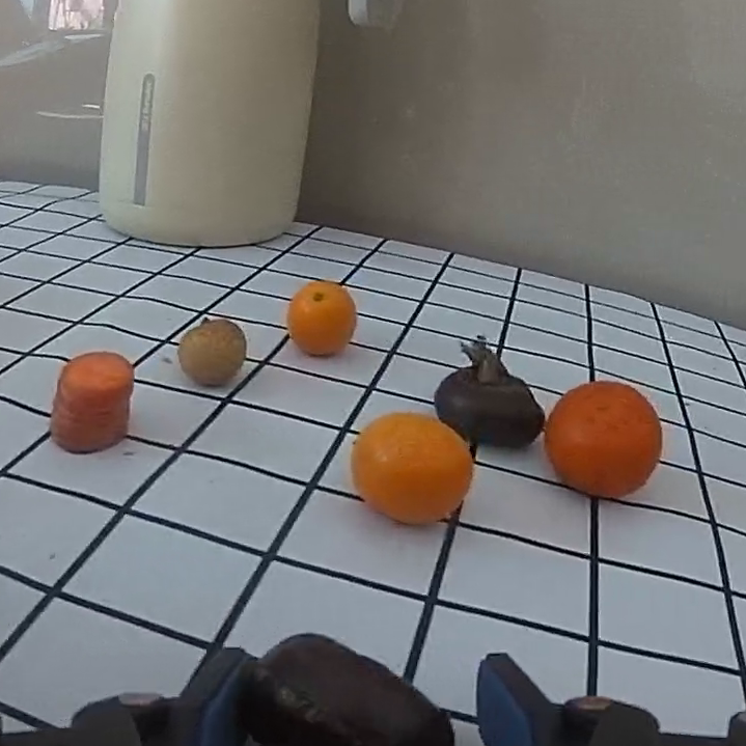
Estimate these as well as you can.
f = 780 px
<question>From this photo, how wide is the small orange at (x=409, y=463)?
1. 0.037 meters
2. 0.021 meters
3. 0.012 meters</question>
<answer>1. 0.037 meters</answer>
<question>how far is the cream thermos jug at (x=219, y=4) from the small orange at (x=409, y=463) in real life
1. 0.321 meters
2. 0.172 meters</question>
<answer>1. 0.321 meters</answer>
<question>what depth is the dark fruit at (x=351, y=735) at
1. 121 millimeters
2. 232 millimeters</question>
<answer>1. 121 millimeters</answer>
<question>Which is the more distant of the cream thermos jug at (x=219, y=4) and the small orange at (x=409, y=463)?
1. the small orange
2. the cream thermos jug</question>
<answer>2. the cream thermos jug</answer>
